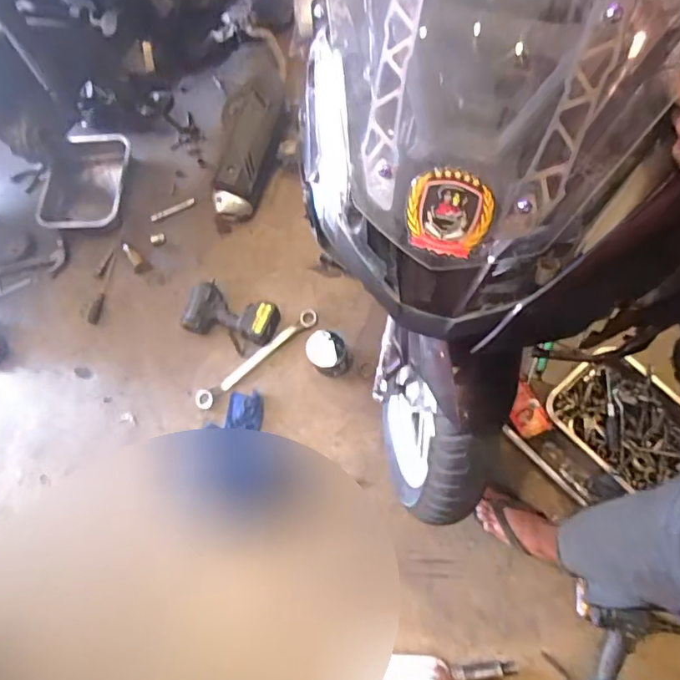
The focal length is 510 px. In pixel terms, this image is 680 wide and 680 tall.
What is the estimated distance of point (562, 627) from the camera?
1157mm

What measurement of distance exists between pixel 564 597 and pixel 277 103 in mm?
1723

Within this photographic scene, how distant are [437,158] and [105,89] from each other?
1.944 m

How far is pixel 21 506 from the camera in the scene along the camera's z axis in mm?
1389

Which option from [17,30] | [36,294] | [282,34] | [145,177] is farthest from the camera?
[282,34]

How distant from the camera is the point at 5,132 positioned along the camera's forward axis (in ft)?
5.555

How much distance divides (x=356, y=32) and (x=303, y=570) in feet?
3.811

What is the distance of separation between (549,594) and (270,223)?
144.1cm

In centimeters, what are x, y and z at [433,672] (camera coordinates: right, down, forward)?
(19.8, 70.1, 106.4)

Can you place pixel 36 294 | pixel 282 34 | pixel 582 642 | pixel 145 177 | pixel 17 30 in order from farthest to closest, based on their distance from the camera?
1. pixel 282 34
2. pixel 145 177
3. pixel 36 294
4. pixel 17 30
5. pixel 582 642

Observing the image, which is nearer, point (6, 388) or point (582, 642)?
point (582, 642)

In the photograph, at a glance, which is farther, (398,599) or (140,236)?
(140,236)

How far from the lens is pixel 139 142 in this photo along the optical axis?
6.298 feet

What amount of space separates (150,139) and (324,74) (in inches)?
62.44

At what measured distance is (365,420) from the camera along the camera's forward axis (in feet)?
4.654

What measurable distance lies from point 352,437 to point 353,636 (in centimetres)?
47.2

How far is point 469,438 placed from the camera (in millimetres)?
799

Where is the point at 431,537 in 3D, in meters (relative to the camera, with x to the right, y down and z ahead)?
(0.228, 0.492, 1.261)

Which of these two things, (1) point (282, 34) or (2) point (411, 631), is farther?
(1) point (282, 34)

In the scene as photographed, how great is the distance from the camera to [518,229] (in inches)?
17.47

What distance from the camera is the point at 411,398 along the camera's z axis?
104.9cm

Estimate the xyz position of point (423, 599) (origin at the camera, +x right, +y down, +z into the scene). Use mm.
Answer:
(198, 617, 1202)

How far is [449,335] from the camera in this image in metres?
0.593
